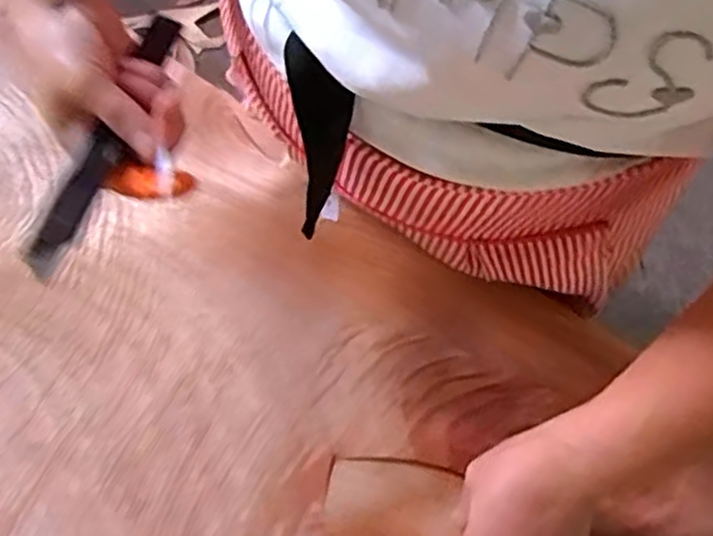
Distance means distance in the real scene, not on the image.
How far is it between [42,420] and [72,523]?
0.071 m

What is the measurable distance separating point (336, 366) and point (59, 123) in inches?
9.79

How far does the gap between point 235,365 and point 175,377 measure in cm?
4.2

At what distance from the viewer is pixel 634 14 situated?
0.189 m

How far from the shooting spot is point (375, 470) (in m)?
0.505

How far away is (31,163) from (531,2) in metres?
0.478

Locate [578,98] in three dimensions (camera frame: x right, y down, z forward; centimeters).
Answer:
(7.0, -5.4, 22.6)

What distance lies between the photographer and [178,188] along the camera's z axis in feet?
1.231

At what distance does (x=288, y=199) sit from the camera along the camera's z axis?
0.543 metres

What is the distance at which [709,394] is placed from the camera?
1.152 ft

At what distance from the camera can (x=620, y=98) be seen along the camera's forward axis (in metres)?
0.220

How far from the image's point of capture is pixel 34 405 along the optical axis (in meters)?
0.516

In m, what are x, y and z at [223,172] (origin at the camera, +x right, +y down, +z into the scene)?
(-0.101, -0.075, 0.555)

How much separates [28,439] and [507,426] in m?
0.322

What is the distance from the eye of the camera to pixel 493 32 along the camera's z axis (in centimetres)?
21.5

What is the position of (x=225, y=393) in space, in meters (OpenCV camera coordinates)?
(-0.089, 0.083, 0.514)

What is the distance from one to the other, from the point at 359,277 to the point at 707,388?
258 millimetres

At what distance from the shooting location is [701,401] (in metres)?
0.353
